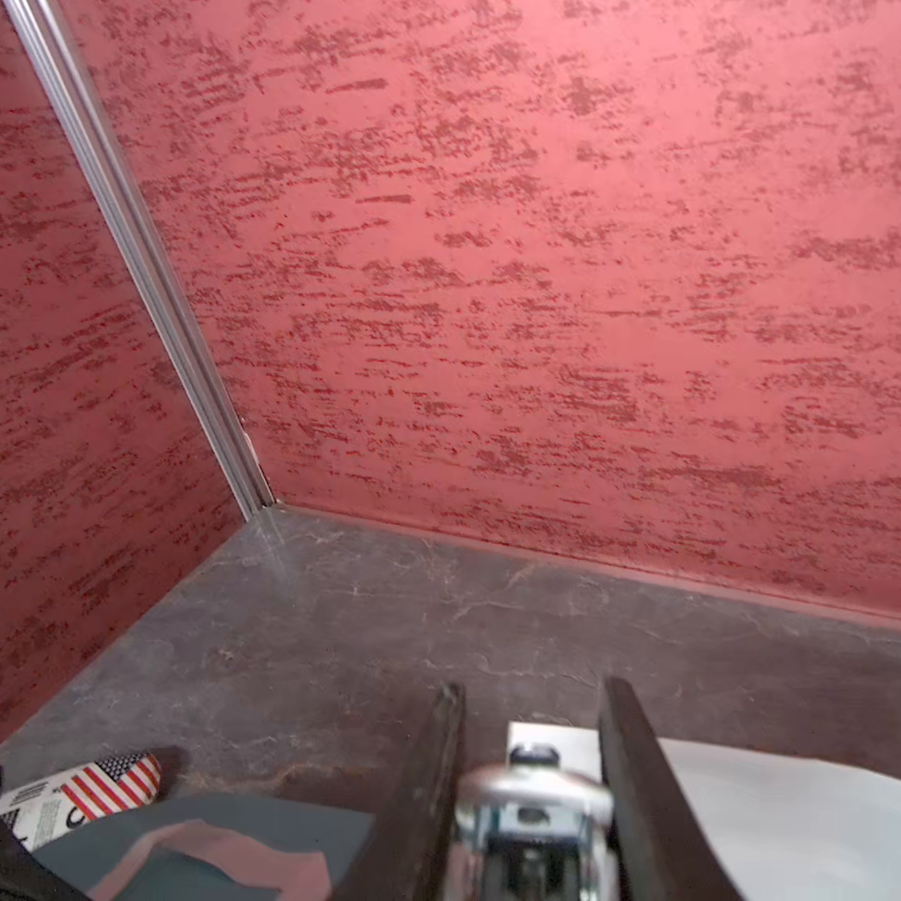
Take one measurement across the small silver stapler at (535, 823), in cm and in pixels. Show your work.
Actual size: about 1.9 cm
Endpoints: (454, 823), (612, 823)
Apparent size = 612 - 454 = 158 px
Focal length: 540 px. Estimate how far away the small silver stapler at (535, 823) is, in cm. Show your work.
Depth = focal length * actual size / apparent size = 540 * 1.9 / 158 = 6.5 cm
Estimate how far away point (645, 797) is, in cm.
6.5
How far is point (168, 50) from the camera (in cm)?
51.8
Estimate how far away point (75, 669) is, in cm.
62.6
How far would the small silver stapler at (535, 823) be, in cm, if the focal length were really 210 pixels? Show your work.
Depth = focal length * actual size / apparent size = 210 * 1.9 / 158 = 2.5 cm
